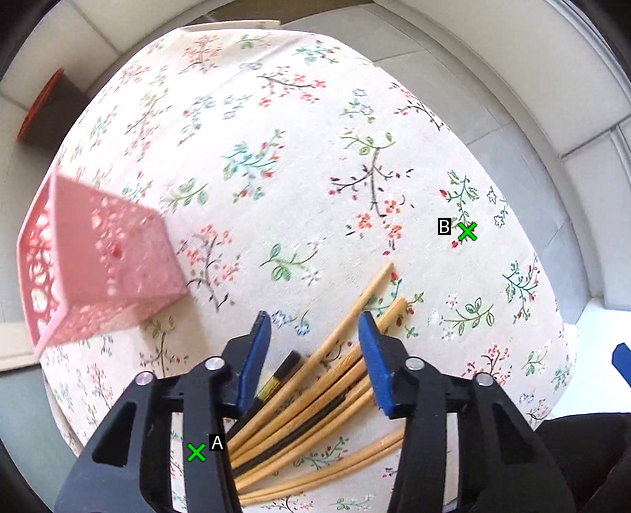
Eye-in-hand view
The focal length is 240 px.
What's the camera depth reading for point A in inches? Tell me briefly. The depth is 1.6 in.
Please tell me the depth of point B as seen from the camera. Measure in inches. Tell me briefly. About 6.0 in from the camera.
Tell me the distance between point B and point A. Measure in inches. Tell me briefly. 7.6 in or so.
